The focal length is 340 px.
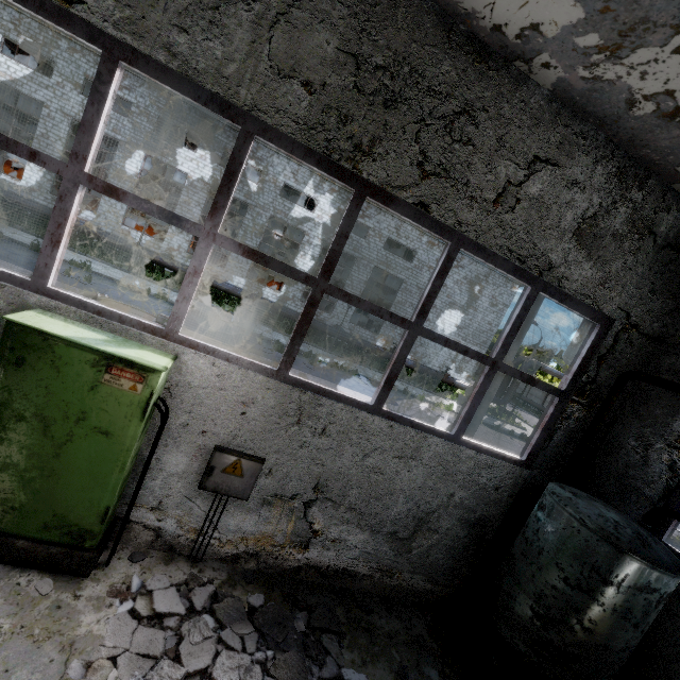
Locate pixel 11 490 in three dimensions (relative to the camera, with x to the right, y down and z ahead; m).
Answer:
(-3.19, 1.46, 3.30)

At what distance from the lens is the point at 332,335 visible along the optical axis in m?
24.0

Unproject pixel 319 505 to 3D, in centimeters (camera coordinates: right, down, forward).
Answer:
(-28, 221, 455)

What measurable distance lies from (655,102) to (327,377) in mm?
13790

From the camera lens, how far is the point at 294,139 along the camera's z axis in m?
3.53

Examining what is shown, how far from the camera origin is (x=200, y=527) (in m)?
4.29

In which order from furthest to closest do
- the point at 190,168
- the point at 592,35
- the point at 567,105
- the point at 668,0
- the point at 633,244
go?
the point at 190,168, the point at 633,244, the point at 567,105, the point at 592,35, the point at 668,0

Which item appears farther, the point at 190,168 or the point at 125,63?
the point at 190,168

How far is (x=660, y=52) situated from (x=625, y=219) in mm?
1982

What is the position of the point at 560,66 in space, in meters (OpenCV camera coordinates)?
(2.28, -2.83, 3.52)

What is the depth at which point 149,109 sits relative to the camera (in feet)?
74.1

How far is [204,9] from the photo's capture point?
3.11 meters

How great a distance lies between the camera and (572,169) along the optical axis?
4.15 m

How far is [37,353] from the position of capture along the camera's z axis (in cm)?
307

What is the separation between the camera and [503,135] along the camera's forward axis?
389 cm

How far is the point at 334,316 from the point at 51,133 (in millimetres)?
22261

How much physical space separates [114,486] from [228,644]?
2.04m

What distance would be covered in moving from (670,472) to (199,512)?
239 inches

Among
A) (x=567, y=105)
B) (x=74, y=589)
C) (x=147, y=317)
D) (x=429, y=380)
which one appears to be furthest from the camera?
(x=429, y=380)

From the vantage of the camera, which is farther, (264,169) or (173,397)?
(264,169)

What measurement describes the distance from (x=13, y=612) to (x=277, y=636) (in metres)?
2.55

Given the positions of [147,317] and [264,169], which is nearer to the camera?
[147,317]

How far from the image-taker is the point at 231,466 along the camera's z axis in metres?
4.12
